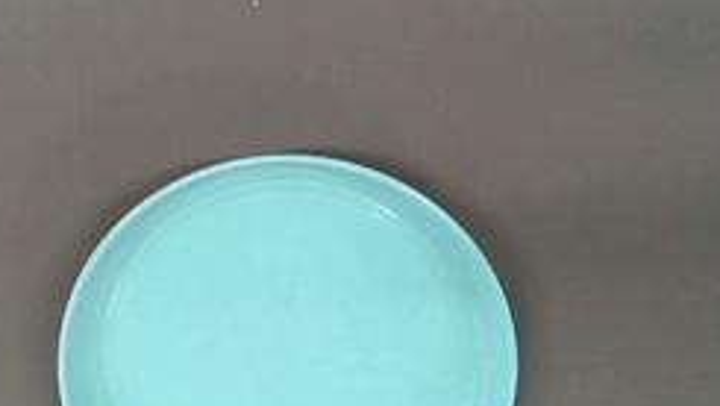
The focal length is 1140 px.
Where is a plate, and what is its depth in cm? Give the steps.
Pixel: (286, 357)
Endpoints: (60, 363), (515, 363)
Span in pixels = 515 - 60 = 455 px
Physical span ≈ 19.7 cm
Depth = focal length × physical span / span in pixels = 1140 × 19.7 / 455 = 49.4 cm
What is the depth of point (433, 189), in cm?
48.9
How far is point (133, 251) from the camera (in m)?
0.49
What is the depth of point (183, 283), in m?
0.50
